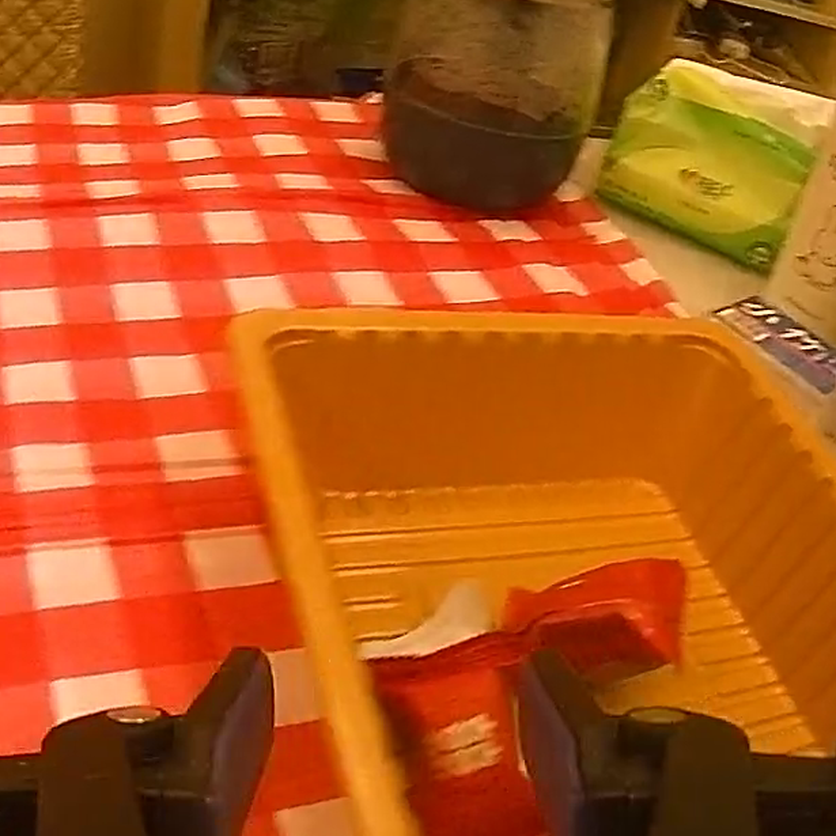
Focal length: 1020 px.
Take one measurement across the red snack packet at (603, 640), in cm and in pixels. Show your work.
Actual span ≈ 3.7 cm
Edge pixels: (586, 571), (613, 679)
Span in pixels = √((613 − 586)² + (679 − 571)²) = 111 px
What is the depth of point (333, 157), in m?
0.61
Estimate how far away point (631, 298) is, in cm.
53.8
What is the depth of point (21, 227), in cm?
47.4
